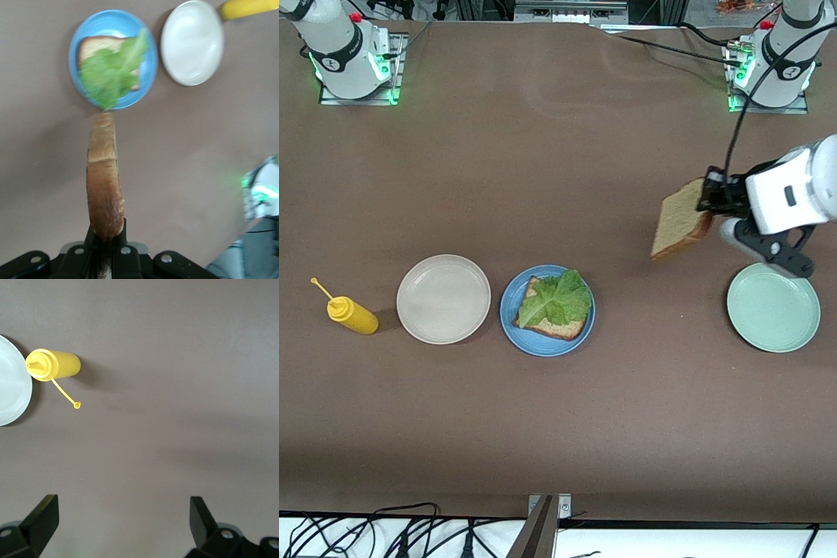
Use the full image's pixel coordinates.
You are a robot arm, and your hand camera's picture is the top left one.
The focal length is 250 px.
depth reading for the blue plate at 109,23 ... 49.9 cm.
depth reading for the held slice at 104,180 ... 13.4 cm.
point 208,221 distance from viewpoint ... 84.3 cm.
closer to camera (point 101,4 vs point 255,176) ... Point 101,4.
